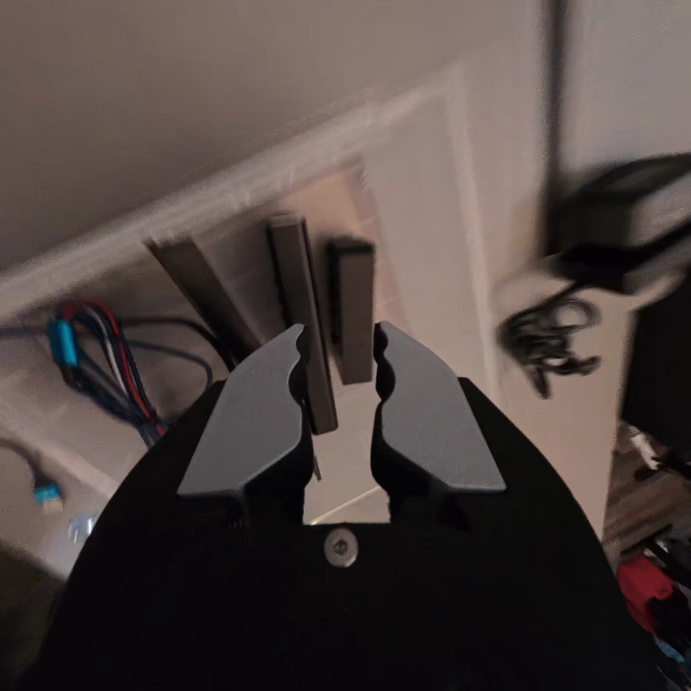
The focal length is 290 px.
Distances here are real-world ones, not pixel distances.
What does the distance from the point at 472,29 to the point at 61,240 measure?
0.987ft

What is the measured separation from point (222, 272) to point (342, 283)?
0.311 feet

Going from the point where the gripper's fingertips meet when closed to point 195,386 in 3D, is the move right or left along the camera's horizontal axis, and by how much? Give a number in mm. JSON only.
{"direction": "left", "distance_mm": 130}

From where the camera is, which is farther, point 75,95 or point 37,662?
point 75,95

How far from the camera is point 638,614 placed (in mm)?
2866

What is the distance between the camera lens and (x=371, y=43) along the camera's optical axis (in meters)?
0.18

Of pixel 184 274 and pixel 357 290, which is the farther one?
pixel 357 290

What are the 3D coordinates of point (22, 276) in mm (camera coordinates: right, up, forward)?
(-213, 46, 191)

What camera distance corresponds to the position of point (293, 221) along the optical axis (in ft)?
0.55

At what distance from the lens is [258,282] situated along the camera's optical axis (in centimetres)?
22.8

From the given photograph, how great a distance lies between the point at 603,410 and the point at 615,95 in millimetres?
445

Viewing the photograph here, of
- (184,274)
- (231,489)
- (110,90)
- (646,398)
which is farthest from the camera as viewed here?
(646,398)

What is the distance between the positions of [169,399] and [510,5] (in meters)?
0.38

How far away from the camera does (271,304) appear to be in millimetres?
238

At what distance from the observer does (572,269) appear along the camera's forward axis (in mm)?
275

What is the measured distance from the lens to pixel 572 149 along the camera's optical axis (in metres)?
0.24

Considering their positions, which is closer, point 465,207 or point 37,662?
point 37,662

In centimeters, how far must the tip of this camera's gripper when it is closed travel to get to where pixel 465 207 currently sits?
17.9

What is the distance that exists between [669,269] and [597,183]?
9.2 cm

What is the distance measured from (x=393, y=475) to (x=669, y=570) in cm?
449.8

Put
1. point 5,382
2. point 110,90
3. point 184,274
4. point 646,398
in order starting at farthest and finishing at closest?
point 646,398 > point 5,382 > point 110,90 > point 184,274

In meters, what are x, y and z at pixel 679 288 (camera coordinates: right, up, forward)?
(0.502, 0.086, 0.435)

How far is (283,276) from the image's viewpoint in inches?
7.08

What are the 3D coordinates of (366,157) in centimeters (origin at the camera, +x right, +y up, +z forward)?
(1.5, 13.6, 20.9)

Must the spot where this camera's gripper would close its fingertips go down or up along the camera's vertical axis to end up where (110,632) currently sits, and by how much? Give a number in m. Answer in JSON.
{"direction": "down", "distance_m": 0.048}

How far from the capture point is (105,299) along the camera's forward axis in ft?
0.68

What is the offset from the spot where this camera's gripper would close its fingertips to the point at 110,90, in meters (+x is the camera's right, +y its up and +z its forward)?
(-0.131, 0.136, 0.018)
